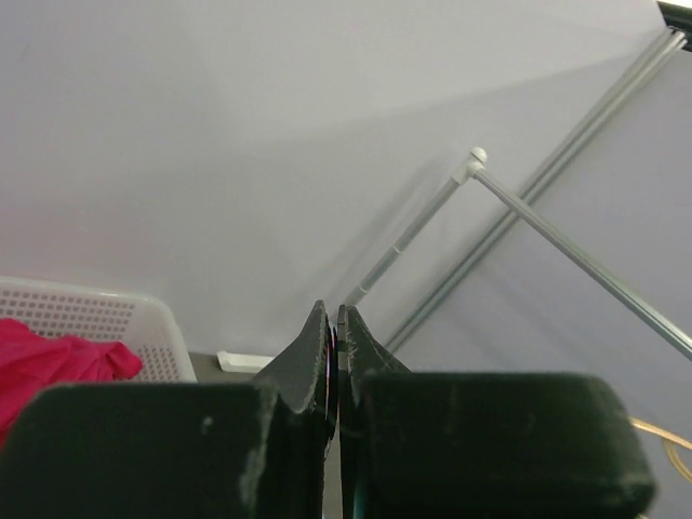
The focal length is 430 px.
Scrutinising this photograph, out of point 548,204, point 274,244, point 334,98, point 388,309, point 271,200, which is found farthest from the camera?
point 388,309

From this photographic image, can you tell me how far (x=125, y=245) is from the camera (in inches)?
23.72

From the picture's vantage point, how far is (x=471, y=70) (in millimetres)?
648

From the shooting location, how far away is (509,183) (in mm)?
851

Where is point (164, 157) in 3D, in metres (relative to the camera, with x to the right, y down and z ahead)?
(-0.236, -0.135, 0.547)

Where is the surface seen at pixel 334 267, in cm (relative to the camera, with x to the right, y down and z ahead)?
(-2.3, 1.1, 80.1)

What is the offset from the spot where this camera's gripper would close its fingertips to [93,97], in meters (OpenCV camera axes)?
(-0.282, -0.203, 0.324)

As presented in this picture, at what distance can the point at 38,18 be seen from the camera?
0.414 m

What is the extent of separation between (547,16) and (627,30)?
196 mm

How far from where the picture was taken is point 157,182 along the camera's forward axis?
22.18 inches

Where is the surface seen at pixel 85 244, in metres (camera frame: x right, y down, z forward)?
(-0.358, -0.023, 0.577)

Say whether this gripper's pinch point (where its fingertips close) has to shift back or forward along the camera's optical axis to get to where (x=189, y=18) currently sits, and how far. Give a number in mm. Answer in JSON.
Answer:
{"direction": "forward", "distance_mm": 314}

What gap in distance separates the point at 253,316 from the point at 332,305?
163 mm

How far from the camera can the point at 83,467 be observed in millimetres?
29

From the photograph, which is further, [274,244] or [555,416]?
[274,244]

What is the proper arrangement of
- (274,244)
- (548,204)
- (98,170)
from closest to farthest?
1. (98,170)
2. (274,244)
3. (548,204)

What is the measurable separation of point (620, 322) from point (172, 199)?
2.415 feet

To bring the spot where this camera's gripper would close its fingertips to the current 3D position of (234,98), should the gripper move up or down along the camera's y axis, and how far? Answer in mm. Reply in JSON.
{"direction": "up", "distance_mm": 225}

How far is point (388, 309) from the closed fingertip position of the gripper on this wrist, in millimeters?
825

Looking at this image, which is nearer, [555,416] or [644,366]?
[555,416]

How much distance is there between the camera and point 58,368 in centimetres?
48.8

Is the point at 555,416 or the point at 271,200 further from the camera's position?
the point at 271,200

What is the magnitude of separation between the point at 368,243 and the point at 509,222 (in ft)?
1.055

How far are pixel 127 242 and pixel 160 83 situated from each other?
231mm

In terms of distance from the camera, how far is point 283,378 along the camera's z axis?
3.34 inches

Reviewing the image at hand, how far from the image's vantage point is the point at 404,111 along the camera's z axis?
0.648m

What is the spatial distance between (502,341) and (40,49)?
0.842m
